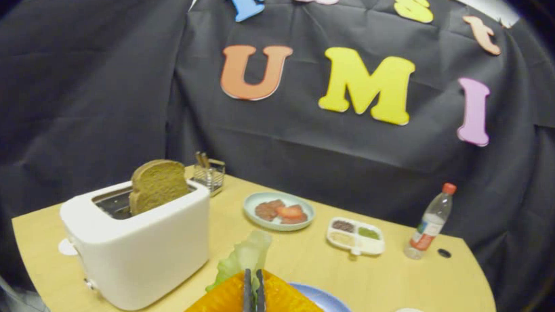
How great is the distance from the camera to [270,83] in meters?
0.880

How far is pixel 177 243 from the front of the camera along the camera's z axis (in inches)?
9.34

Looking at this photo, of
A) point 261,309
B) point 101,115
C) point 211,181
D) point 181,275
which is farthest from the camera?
point 101,115

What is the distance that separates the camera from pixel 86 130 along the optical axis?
635 mm

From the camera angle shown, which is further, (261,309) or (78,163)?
(78,163)

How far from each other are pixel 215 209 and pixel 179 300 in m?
0.349

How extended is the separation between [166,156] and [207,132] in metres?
0.306

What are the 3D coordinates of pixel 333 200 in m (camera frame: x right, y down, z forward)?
(0.221, 0.198, 0.825)

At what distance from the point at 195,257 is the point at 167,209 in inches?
4.90

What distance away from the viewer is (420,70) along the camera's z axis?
2.215 feet

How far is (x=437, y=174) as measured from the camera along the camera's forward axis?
68.4cm

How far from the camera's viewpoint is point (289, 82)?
85.6 centimetres

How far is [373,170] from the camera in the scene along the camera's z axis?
770mm

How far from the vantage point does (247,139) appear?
91.7 centimetres

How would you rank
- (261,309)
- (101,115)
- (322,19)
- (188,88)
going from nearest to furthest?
(261,309), (101,115), (322,19), (188,88)

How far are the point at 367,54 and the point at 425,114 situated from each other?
0.356 m

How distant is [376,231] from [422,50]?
85.2cm

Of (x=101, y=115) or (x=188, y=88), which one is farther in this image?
(x=188, y=88)

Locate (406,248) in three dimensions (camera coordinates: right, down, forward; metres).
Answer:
(0.344, 0.264, 0.443)

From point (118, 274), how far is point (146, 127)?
0.938 metres

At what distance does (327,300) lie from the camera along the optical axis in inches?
9.79

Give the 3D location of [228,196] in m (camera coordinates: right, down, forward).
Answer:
(-0.155, 0.148, 0.675)
